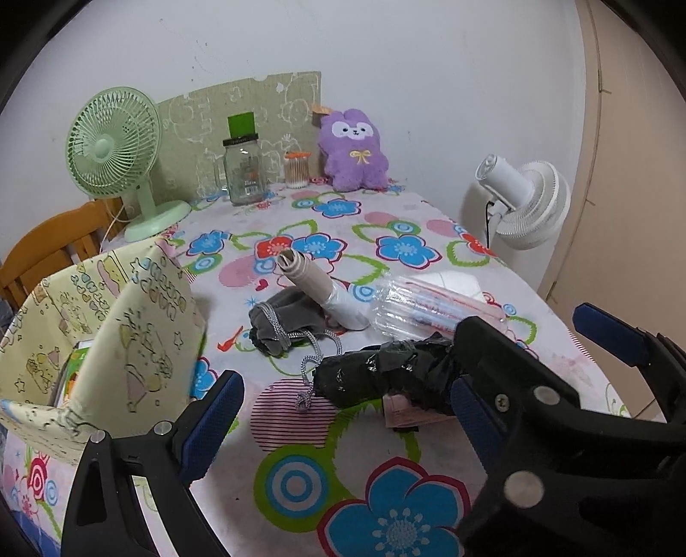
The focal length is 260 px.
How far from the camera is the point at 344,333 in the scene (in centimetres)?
21.8

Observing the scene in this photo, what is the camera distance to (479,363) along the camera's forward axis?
72 mm

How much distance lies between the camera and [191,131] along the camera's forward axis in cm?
45.4

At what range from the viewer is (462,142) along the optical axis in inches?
24.58

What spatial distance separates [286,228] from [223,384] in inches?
12.47

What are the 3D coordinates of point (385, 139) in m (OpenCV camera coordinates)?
(0.103, -0.417, 0.589)

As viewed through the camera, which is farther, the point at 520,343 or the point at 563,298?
the point at 563,298

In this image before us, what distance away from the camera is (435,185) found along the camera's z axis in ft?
2.31

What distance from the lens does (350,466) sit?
135 millimetres

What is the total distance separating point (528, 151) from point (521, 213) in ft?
1.19

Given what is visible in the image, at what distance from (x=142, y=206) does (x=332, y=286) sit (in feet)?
1.75

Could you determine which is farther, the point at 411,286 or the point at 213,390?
the point at 411,286

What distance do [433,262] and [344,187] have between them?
0.953ft

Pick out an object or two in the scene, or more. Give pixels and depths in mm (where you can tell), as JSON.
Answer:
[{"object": "green fan", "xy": [116, 150]}, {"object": "rolled beige-and-white cloth", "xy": [317, 291], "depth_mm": 163}, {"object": "wooden chair", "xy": [47, 253]}, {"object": "flowered table", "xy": [403, 253], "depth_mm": 315}, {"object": "crumpled black bag", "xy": [386, 375], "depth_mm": 142}, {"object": "yellow fabric box", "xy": [107, 326]}]

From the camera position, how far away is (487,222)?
2.069 feet

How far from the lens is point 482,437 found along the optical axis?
0.219 ft

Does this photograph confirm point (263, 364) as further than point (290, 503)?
Yes

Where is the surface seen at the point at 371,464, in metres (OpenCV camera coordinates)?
(0.016, 0.099, 0.135)
